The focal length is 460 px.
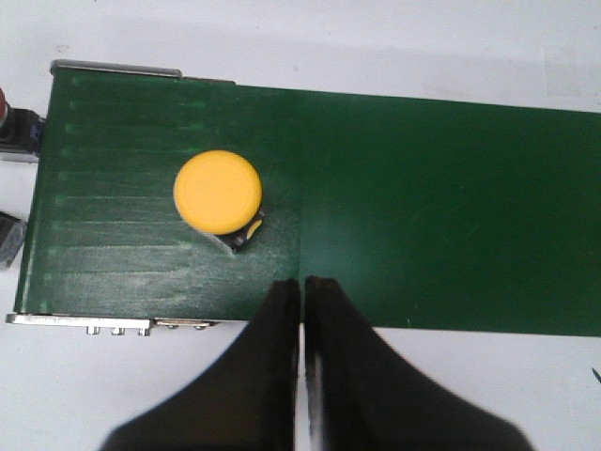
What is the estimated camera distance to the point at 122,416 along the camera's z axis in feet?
1.03

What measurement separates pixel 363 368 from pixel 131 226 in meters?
0.23

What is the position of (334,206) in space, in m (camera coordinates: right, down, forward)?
(0.021, 0.000, 0.286)

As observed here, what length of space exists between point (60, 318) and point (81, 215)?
0.06m

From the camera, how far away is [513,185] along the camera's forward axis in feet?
0.98

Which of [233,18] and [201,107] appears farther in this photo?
[233,18]

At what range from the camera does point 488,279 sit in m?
0.28

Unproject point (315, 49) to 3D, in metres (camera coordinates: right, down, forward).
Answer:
(0.012, -0.129, 0.380)

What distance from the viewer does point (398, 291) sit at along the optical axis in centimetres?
27.8

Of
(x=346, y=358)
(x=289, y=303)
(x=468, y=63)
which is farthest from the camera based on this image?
(x=468, y=63)

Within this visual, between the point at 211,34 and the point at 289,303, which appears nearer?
the point at 289,303

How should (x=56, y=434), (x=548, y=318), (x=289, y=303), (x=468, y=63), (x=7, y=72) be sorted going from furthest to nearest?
1. (x=468, y=63)
2. (x=7, y=72)
3. (x=56, y=434)
4. (x=548, y=318)
5. (x=289, y=303)

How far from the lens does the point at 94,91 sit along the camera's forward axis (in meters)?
0.28

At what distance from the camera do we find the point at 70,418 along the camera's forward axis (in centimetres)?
31.1

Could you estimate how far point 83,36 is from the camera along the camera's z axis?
14.25 inches

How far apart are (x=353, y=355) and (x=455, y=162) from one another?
9.66 inches

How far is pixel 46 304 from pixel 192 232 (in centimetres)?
8.7

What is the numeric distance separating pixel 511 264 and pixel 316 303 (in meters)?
0.23

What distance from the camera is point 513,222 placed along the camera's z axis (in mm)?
294

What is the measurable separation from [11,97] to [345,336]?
0.36 meters

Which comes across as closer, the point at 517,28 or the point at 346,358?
the point at 346,358

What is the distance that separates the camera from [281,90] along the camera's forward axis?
296mm

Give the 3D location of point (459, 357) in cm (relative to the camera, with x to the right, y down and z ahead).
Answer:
(11.7, 11.1, 34.4)
